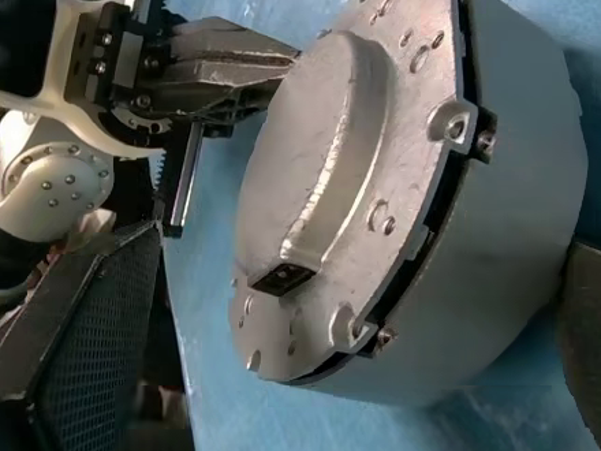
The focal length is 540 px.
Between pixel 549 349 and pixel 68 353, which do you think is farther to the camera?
pixel 549 349

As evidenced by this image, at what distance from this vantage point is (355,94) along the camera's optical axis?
3.53 inches

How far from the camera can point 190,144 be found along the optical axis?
0.680 ft

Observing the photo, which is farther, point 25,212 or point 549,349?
point 25,212

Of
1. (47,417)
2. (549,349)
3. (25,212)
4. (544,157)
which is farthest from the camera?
(25,212)

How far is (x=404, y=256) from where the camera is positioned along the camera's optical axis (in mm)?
79

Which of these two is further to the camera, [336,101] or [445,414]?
[445,414]

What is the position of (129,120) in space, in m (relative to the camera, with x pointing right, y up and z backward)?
(-0.063, 0.039, -0.197)

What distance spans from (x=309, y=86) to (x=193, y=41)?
2.93 inches

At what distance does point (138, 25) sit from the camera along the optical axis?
178mm

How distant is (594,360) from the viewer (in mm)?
83

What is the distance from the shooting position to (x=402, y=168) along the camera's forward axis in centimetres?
8.3

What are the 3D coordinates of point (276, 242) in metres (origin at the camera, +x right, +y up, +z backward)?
(-0.004, -0.003, -0.097)

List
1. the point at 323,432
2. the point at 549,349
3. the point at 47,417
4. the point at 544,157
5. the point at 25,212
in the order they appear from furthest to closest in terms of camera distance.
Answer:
the point at 25,212, the point at 323,432, the point at 549,349, the point at 544,157, the point at 47,417

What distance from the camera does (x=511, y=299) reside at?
8.8cm

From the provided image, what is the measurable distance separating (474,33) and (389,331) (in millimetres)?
49

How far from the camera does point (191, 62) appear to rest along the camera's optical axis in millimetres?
164

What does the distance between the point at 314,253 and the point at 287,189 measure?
0.57 inches

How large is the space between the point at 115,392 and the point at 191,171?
5.59 inches

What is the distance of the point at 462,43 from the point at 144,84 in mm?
125

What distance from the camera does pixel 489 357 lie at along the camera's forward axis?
93 mm

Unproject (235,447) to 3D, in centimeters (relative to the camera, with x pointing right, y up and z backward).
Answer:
(-2.5, -8.6, -21.5)
